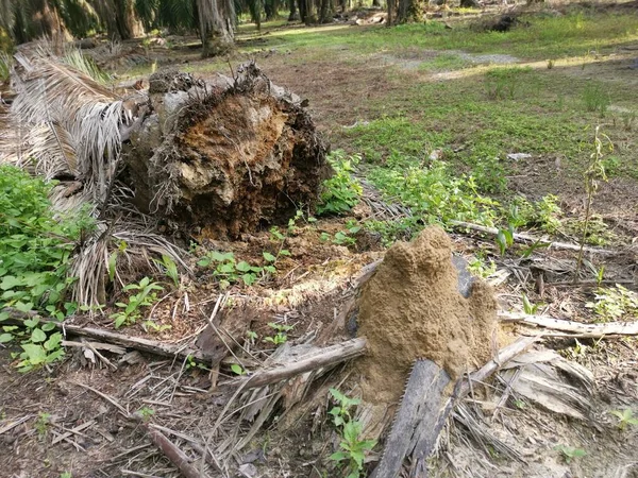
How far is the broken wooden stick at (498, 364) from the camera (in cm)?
214.5
